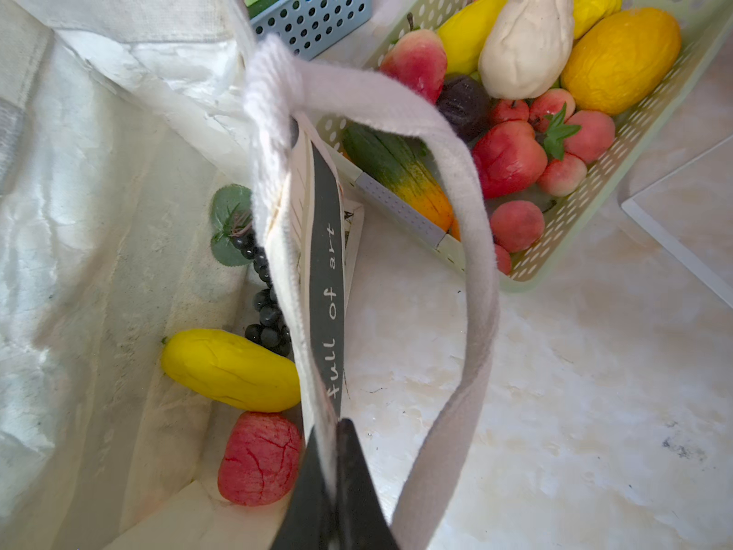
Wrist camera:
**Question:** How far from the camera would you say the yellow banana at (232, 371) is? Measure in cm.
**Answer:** 23.7 cm.

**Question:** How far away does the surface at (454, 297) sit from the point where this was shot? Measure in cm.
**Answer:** 30.4 cm.

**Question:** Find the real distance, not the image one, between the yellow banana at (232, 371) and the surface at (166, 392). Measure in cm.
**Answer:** 6.4 cm.

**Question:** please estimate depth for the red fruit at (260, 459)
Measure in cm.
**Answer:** 24.4 cm.

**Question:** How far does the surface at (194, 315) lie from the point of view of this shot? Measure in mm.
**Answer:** 256 mm.

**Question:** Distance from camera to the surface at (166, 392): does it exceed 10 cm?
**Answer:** Yes.

